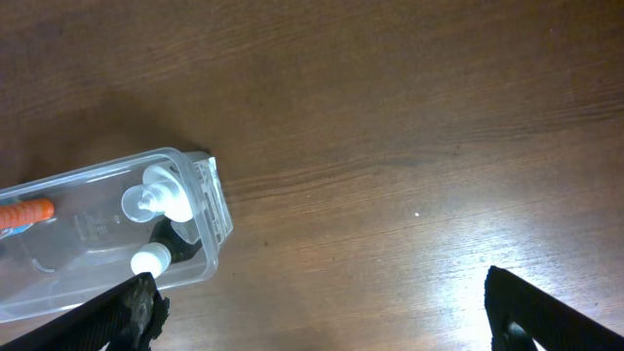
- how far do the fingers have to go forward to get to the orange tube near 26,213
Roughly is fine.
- About 0.25 m
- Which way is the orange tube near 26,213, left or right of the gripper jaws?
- Left
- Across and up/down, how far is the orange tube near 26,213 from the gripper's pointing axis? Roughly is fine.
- Left 0.34 m, then down 0.13 m
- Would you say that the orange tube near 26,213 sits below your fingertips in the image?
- No
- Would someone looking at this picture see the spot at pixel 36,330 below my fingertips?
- Yes
